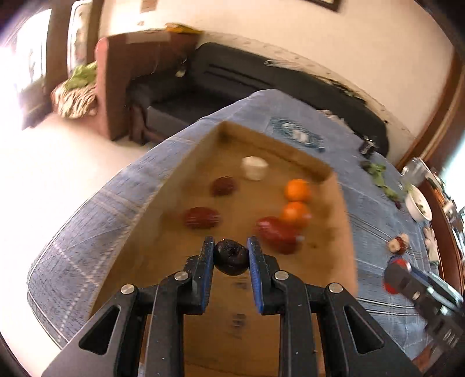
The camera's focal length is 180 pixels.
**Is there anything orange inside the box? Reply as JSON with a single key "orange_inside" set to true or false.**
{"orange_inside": true}

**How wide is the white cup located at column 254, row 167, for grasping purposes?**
roughly 3.4 centimeters

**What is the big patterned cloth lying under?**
The patterned cloth is under the open brown box.

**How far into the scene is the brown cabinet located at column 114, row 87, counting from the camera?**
roughly 91.4 centimeters

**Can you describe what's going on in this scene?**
A black gripper reaches in from the bottom and right over a table covered with a blue-grey patterned cloth. On the table is an open brown box holding several round, fruit-like items in dark red, orange and pale colours. Behind it are dark seating and a bright, pale floor.

